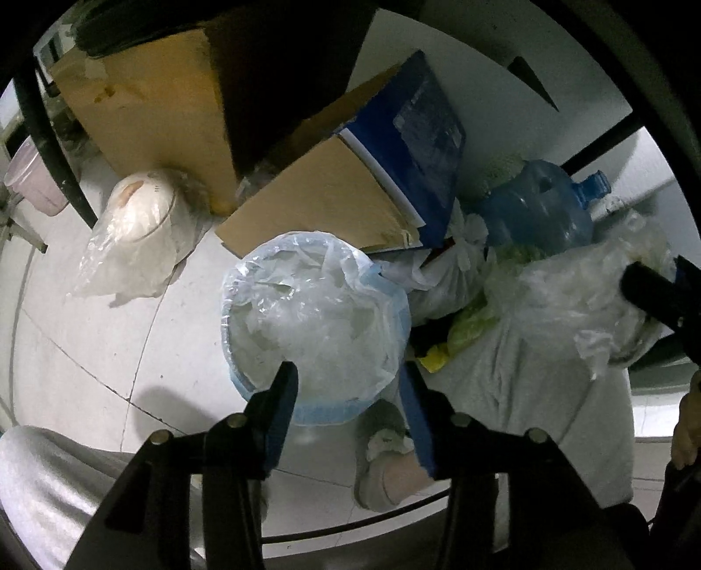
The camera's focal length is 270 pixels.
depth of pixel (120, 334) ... 0.473 m
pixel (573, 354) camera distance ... 0.185 m
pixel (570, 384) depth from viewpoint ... 0.175 m
